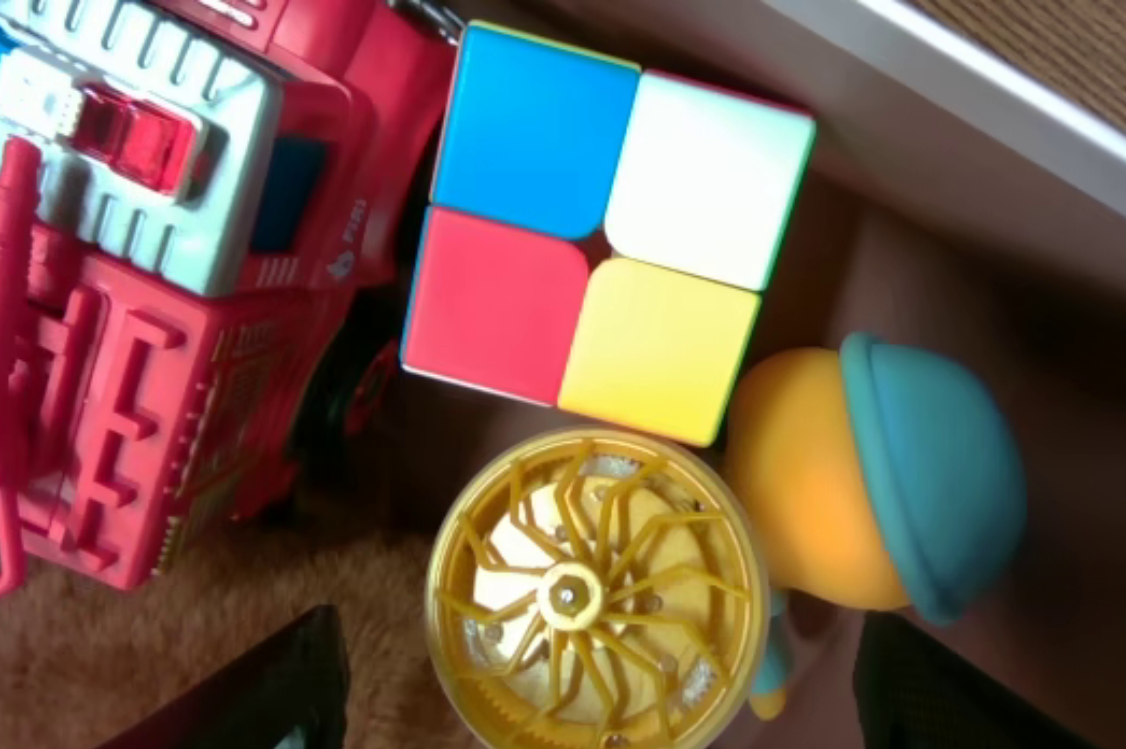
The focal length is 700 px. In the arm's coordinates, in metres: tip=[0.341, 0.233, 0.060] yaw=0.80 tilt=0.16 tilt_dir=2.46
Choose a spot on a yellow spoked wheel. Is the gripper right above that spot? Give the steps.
Yellow spoked wheel: pixel (597, 577)
Spot straight below the gripper: (606, 618)
Error right in the picture ≈ -0.001 m
Error up in the picture ≈ 0.005 m
Picture right, in the arm's axes = (cos(yaw), sin(yaw)) = (cos(0.80), sin(0.80)) = (0.697, 0.717)
Picture up, in the arm's axes = (-sin(yaw), cos(yaw)) = (-0.717, 0.697)
Move = error right × picture right + error up × picture up = -0.001 × (0.697, 0.717) + 0.005 × (-0.717, 0.697) = (-0.004, 0.003) m
Goal = tip + move = (0.341, 0.233) + (-0.004, 0.003) = (0.337, 0.236) m
Length of the move = √((-0.004)² + 0.003²) = 0.005 m
Lined up (within 0.02 m)? 0.005 < 0.02, so yes
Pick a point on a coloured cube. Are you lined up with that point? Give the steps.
Coloured cube: pixel (500, 278)
Spot straight below the gripper: (606, 618)
Error right in the picture ≈ -0.015 m
Error up in the picture ≈ 0.047 m
Picture right, in the arm's axes = (cos(yaw), sin(yaw)) = (cos(0.80), sin(0.80)) = (0.697, 0.717)
Picture up, in the arm's axes = (-sin(yaw), cos(yaw)) = (-0.717, 0.697)
Move = error right × picture right + error up × picture up = -0.015 × (0.697, 0.717) + 0.047 × (-0.717, 0.697) = (-0.044, 0.022) m
Goal = tip + move = (0.341, 0.233) + (-0.044, 0.022) = (0.297, 0.255) m
Length of the move = √((-0.044)² + 0.022²) = 0.049 m
Lined up (within 0.02 m)? 0.049 ≥ 0.02, so no
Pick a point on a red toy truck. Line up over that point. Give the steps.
Red toy truck: pixel (162, 341)
Spot straight below the gripper: (606, 618)
Error right in the picture ≈ -0.056 m
Error up in the picture ≈ 0.040 m
Picture right, in the arm's axes = (cos(yaw), sin(yaw)) = (cos(0.80), sin(0.80)) = (0.697, 0.717)
Picture up, in the arm's axes = (-sin(yaw), cos(yaw)) = (-0.717, 0.697)
Move = error right × picture right + error up × picture up = -0.056 × (0.697, 0.717) + 0.040 × (-0.717, 0.697) = (-0.068, -0.012) m
Goal = tip + move = (0.341, 0.233) + (-0.068, -0.012) = (0.273, 0.221) m
Length of the move = √((-0.068)² + (-0.012)²) = 0.069 m
Lined up already (within 0.02 m)? 0.069 ≥ 0.02, so no
